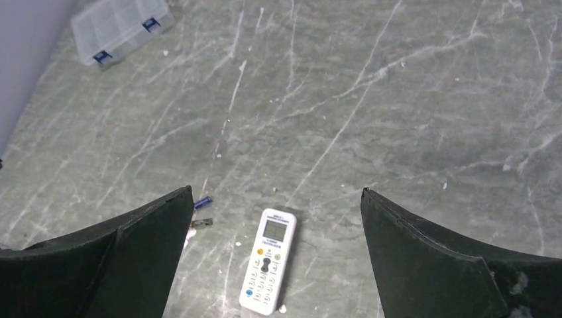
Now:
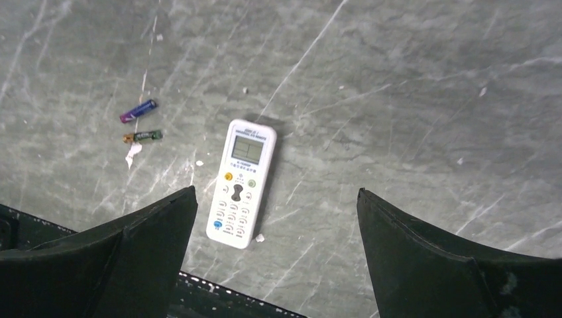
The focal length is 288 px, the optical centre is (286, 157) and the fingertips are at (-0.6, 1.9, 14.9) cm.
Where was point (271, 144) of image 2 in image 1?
[292, 226]
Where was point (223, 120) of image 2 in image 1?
[258, 211]
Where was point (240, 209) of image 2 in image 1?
[267, 279]
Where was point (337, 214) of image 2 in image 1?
[346, 286]
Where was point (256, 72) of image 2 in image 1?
[283, 177]
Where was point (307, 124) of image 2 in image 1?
[319, 212]
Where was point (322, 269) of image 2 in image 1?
out of view
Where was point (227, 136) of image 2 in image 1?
[260, 221]
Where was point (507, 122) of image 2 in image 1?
[468, 207]
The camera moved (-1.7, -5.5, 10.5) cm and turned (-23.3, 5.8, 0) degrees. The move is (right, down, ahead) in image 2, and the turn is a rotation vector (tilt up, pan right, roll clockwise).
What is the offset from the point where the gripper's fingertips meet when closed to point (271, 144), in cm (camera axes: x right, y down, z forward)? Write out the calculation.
Same point in image 1: (292, 226)
Lens distortion: small
With the camera's turn undone = (292, 226) rotated by (23.3, -5.8, 0) degrees = (262, 107)
Parallax in y = 107 - 144 = -37 px
Pixels from centre = 107 - 157 = -50 px
Depth = (focal length * move down - pixels from centre * move ahead) / parallax = (288 * (-5.5) - (-50) * 10.5) / (-37) = (-1584 - (-525)) / (-37) = -1059 / (-37) = 28.6 cm
Right of the camera = (x - centre x) * depth / focal length = (271 - 286) * 28.6 / 288 = -1.5 cm
Down from the camera = (y - centre y) * depth / focal length = (144 - 157) * 28.6 / 288 = -1.3 cm
Offset = (right, down, depth) - fingertips = (-1.5, -1.3, 28.6) - (-0.6, 1.9, 14.9) = (-0.9, -3.2, 13.7) cm
If I closed now, would that point be between the fingertips? no
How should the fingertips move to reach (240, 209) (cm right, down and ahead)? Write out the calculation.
Same point in image 1: (267, 279)
Lens distortion: small
With the camera's turn undone = (267, 279) rotated by (23.3, -5.8, 0) degrees = (240, 156)
Parallax in y = 156 - 209 = -53 px
Pixels from centre = 156 - 157 = -1 px
Depth = (focal length * move down - pixels from centre * move ahead) / parallax = (288 * (-5.5) - (-1) * 10.5) / (-53) = (-1584 - (-10.5)) / (-53) = -1573.5 / (-53) = 29.7 cm
Right of the camera = (x - centre x) * depth / focal length = (240 - 286) * 29.7 / 288 = -4.7 cm
Down from the camera = (y - centre y) * depth / focal length = (209 - 157) * 29.7 / 288 = 5.4 cm
Offset = (right, down, depth) - fingertips = (-4.7, 5.4, 29.7) - (-0.6, 1.9, 14.9) = (-4.1, 3.5, 14.8) cm
If I closed now, would that point be between the fingertips? no
